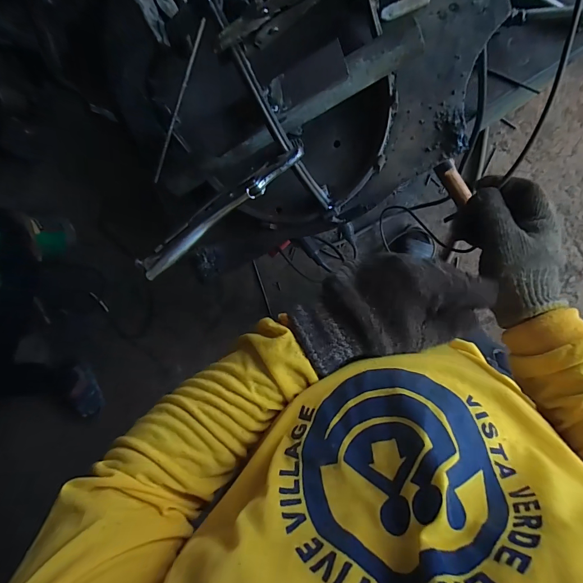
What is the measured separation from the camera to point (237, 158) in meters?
0.380

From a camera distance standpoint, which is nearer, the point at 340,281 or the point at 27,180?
the point at 340,281

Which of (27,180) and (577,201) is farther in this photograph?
(27,180)

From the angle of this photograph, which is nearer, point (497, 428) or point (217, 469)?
point (497, 428)

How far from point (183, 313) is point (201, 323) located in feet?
0.265

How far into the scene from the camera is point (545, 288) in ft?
0.976

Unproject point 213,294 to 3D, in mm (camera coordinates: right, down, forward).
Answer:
(-301, 16, 1417)

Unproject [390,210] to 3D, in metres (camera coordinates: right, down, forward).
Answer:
(0.331, -0.267, 1.138)

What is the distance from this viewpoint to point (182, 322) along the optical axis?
1476 millimetres

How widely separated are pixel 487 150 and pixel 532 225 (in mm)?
944

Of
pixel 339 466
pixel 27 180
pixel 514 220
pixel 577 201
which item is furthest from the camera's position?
pixel 27 180

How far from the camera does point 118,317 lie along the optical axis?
1.467 meters

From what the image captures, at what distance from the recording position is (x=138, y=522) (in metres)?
0.237

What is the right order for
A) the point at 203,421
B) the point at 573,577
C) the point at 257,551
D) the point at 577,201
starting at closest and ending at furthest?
the point at 573,577
the point at 257,551
the point at 203,421
the point at 577,201

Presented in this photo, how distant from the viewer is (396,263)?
286mm

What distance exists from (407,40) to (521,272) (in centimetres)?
23.3

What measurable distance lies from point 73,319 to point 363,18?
5.069 feet

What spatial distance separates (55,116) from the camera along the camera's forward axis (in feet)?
4.338

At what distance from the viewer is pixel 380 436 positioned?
23.4cm

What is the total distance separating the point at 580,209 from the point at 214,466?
4.230 feet

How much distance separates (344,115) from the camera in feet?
1.237

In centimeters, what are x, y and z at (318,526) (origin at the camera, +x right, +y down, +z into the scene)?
(1.7, 13.9, 20.4)

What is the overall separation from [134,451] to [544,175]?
1281 mm
